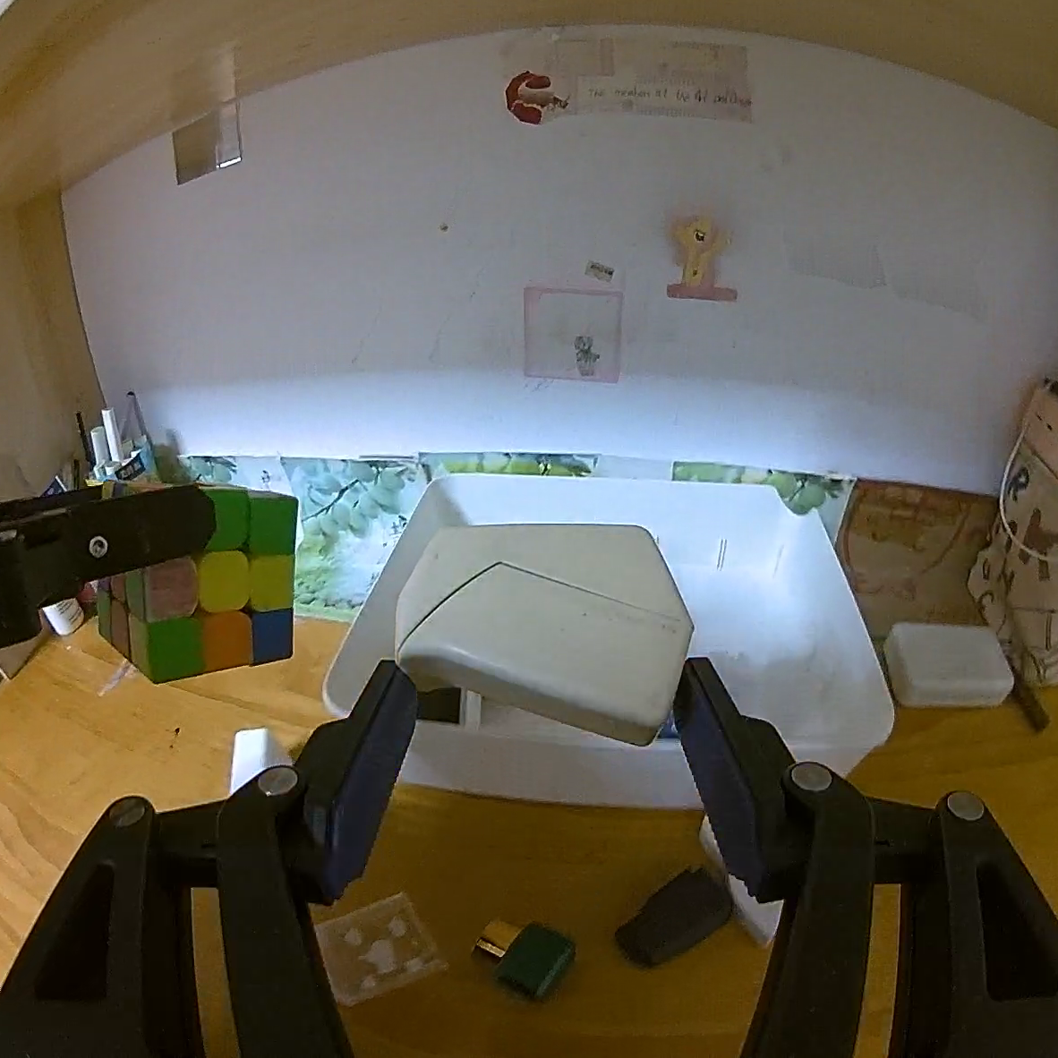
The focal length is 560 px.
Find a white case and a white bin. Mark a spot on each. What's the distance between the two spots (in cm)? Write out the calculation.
White case: pixel (548, 625), depth ≈ 10.9 cm
White bin: pixel (834, 683), depth ≈ 31.7 cm
Difference in the image plane ≈ 20.5 cm
Depth difference = 31.7 − 10.9 = 20.8 cm
Total distance = √(difference in the image plane² + depth difference²) = √(20.5² + 20.8²) = 29.2 cm
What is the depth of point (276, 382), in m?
0.449
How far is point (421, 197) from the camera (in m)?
0.344
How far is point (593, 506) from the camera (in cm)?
45.3
